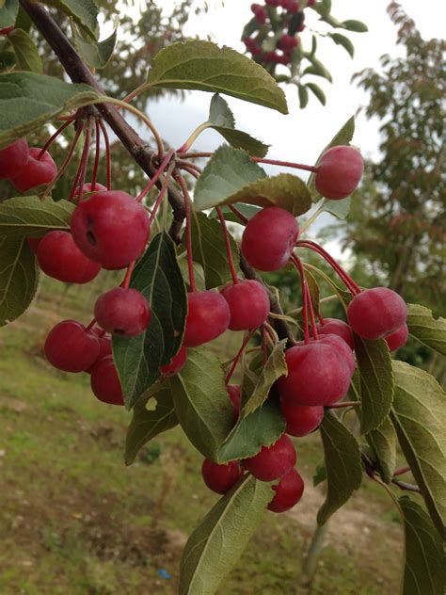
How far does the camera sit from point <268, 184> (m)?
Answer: 0.281 m
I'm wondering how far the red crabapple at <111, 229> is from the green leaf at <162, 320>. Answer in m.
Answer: 0.042 m
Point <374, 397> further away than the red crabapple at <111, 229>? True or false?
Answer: true
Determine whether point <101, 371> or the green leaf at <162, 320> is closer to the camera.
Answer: the green leaf at <162, 320>
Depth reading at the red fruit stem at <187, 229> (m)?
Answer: 0.317 m
